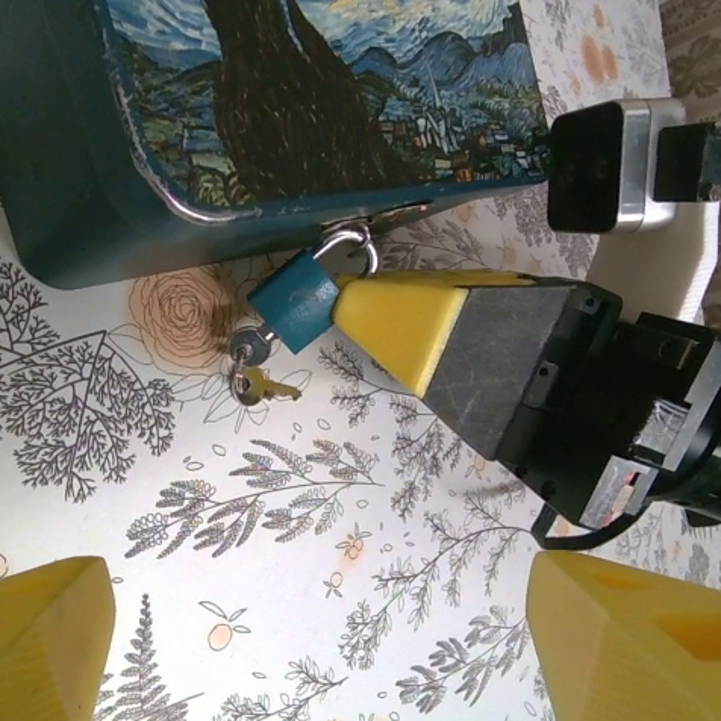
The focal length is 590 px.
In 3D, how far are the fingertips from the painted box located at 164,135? It's 3.2 inches.
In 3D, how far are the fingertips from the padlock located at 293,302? It's 4.2 inches.
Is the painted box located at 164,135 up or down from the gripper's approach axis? Move up.
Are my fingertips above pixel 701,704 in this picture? Yes.
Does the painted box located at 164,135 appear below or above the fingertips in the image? In the image, the painted box located at 164,135 is above the fingertips.
